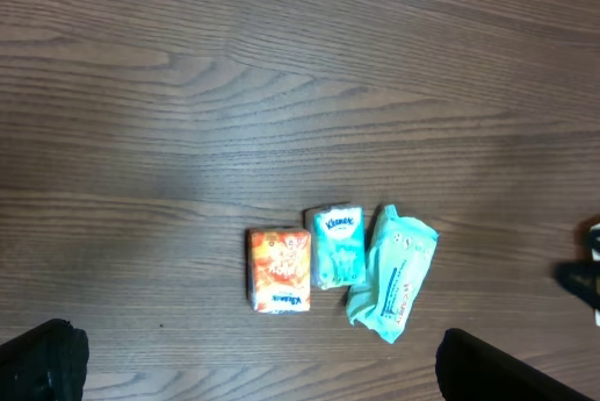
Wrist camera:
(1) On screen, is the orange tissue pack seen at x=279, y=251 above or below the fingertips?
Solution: Above
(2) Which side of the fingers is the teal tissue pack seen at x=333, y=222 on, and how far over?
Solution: Right 6.6 centimetres
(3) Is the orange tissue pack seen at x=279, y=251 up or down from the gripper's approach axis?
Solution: Down
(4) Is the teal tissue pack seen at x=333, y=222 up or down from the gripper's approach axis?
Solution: Down
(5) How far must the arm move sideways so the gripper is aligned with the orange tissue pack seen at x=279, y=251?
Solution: Right 1.7 centimetres
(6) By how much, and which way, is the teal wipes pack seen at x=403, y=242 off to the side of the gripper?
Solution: Right 14.0 centimetres
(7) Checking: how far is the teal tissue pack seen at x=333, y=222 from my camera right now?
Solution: 34.0 centimetres
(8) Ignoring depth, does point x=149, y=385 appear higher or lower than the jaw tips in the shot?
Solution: Lower
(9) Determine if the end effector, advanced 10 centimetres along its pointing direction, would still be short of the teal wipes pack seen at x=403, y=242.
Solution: Yes
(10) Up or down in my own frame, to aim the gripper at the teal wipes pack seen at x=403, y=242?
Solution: Down
